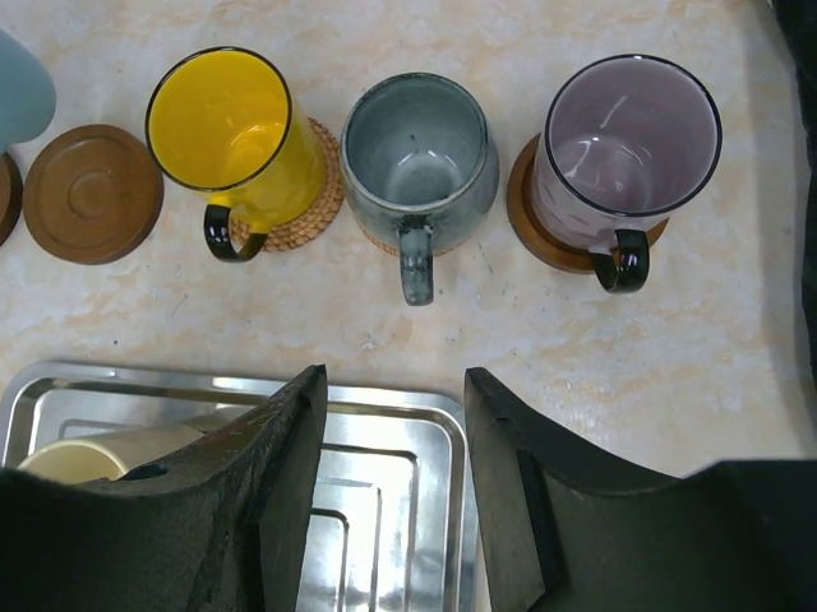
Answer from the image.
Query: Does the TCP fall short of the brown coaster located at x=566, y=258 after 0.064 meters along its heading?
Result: Yes
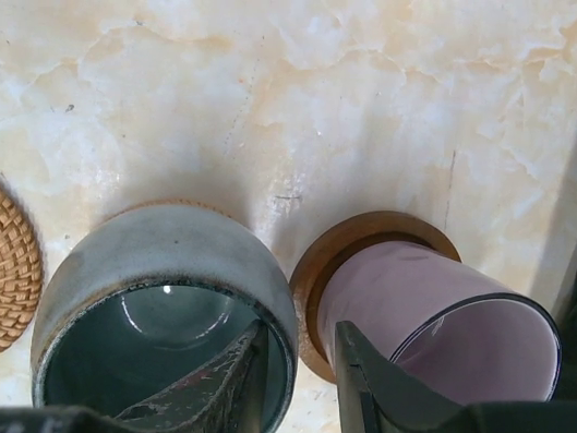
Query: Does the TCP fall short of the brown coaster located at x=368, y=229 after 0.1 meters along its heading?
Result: No
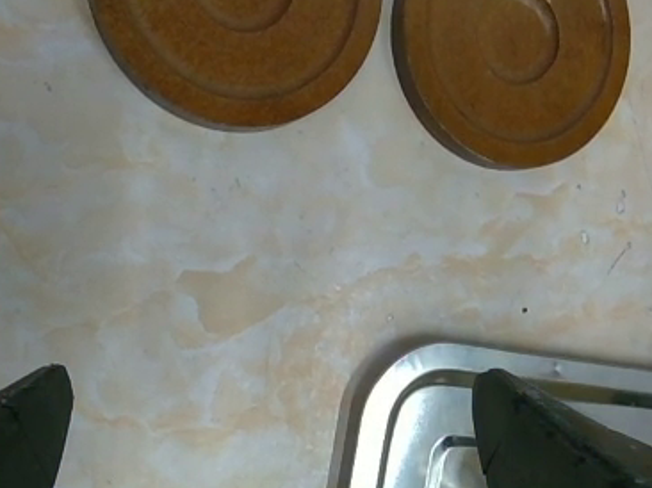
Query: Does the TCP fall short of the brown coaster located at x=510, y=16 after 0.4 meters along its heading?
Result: No
